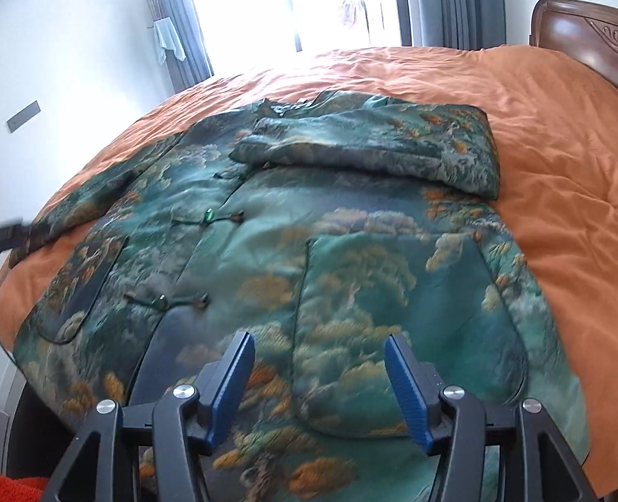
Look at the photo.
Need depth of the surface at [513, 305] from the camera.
14.6 centimeters
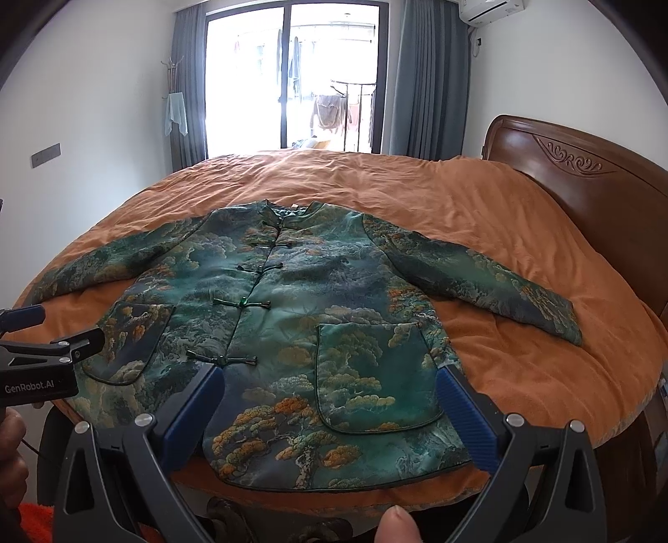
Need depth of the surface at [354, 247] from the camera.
48.1 centimeters
